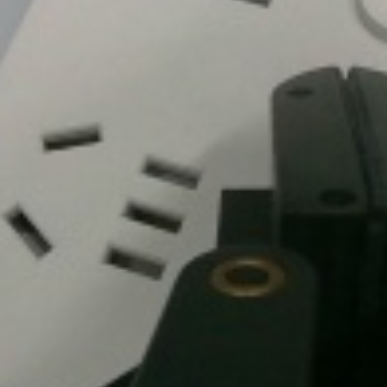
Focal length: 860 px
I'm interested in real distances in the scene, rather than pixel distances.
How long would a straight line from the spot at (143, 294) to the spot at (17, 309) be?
0.6 inches
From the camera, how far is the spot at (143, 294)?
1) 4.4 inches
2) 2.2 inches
1
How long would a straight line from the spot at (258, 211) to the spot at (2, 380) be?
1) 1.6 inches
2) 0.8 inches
1
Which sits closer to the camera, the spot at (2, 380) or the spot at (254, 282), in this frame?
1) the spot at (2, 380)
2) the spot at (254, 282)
2
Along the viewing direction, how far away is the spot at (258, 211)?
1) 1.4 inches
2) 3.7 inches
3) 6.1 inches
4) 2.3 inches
2
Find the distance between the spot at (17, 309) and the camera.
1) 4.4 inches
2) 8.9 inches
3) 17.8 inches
1
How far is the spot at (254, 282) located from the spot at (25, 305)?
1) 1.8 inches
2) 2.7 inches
1
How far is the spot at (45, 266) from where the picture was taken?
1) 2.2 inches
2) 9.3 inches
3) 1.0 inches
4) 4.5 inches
4
